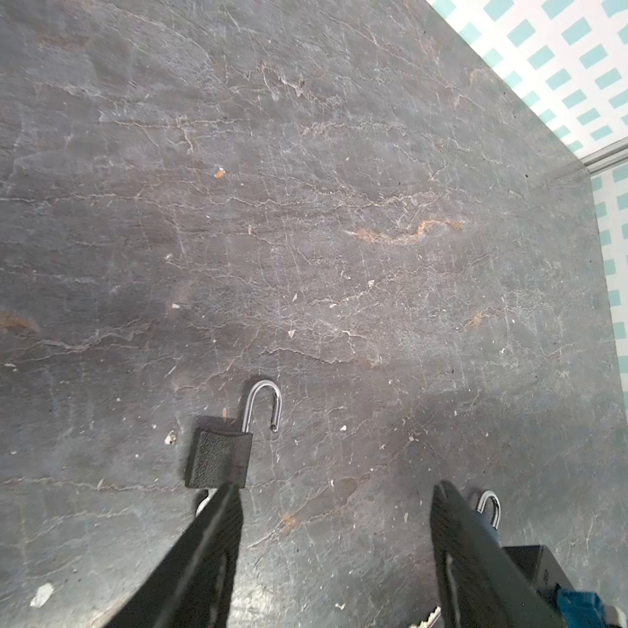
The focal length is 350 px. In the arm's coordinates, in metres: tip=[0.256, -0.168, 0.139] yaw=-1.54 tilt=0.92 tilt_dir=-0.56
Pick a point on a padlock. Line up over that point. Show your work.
Padlock: at (218, 459)
Where the gripper would land: (198, 455)
Offset right in the image ~ 0.011 m
Offset up in the image ~ -0.002 m
Image right, in the arm's axes = (cos(yaw), sin(yaw)) = (cos(-1.54), sin(-1.54)) = (0.031, -1.000)
Image up, in the arm's axes = (-sin(yaw), cos(yaw)) = (1.000, 0.031)
Move = offset right * image right + offset up * image up = 0.011 * (0.031, -1.000) + (-0.002) * (1.000, 0.031) = (-0.002, -0.011) m
New position = tip + move = (0.256, -0.168) + (-0.002, -0.011) = (0.254, -0.179) m
Length of the move = sqrt((-0.002)**2 + (-0.011)**2) = 0.011 m
Lined up to begin with (within 0.02 m)? 0.011 < 0.02, so yes
